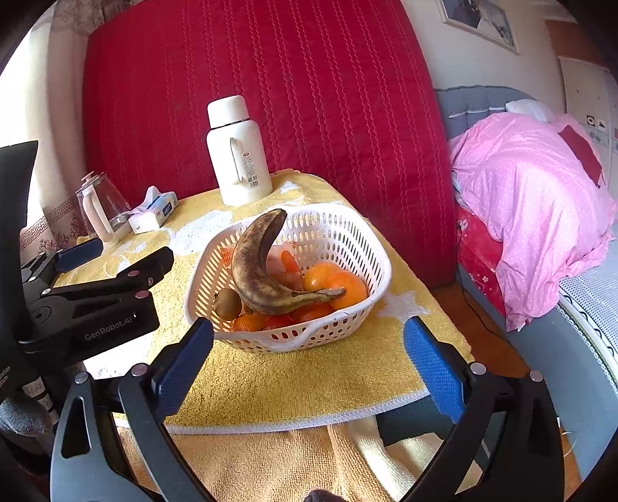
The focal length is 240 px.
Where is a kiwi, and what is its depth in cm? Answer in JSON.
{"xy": [228, 303], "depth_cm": 19.5}
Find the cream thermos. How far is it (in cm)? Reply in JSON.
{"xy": [238, 155], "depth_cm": 44.5}
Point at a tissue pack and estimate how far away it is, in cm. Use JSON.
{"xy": [154, 211], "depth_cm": 47.4}
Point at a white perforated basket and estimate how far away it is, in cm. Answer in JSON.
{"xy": [355, 247], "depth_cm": 23.8}
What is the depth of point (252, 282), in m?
0.183
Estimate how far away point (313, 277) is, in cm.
22.8
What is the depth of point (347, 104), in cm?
82.6
